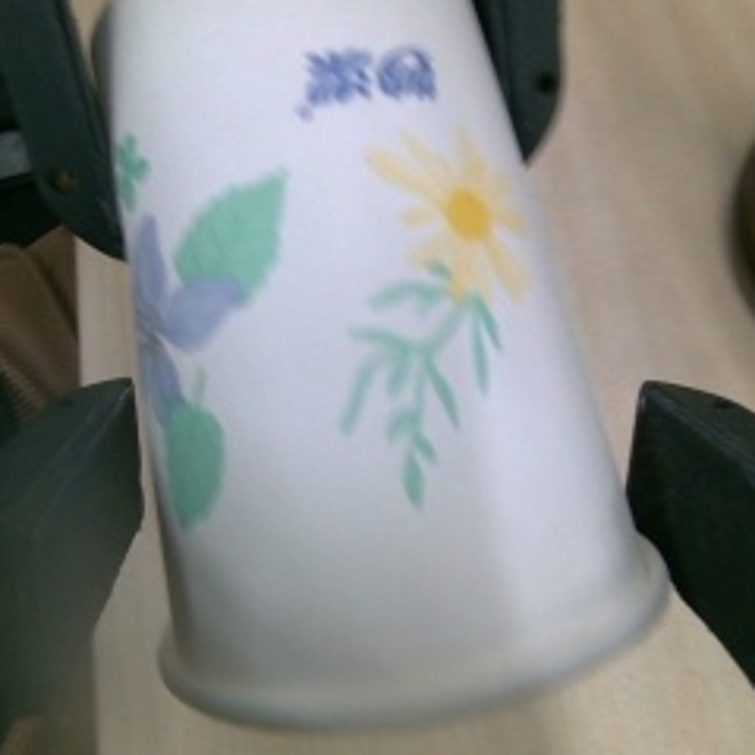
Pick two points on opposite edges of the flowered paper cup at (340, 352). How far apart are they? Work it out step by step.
True size ~ 4.4 cm
Endpoints: (141, 373), (567, 330)
Apparent size = sqrt((567 - 141)**2 + (373 - 330)**2) = 428 px
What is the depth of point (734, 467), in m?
0.073
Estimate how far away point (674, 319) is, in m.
0.176
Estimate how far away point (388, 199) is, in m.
0.061
